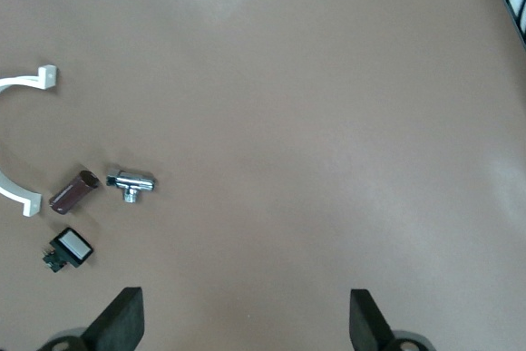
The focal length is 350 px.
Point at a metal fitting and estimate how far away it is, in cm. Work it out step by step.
Location: (133, 182)
Opposite edges: (106, 182), (147, 191)
Span in pixels = √((147 - 106)² + (191 - 182)²) = 42 px
True span ≈ 5.2 cm
Depth = focal length · true span / span in pixels = 350 · 5.2 / 42 = 43.3 cm
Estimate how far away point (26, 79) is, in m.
0.415
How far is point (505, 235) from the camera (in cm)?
51.3
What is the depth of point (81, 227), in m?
0.493
